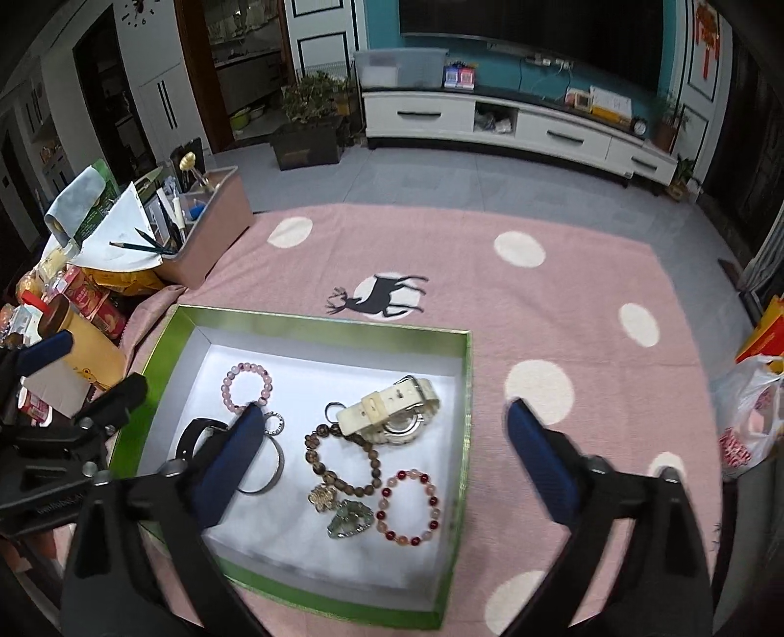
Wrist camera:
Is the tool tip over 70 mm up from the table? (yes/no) Yes
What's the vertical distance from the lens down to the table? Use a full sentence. The camera is 255 mm above the table.
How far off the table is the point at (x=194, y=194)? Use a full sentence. The point at (x=194, y=194) is 89 mm above the table.
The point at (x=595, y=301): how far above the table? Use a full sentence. The point at (x=595, y=301) is 0 mm above the table.
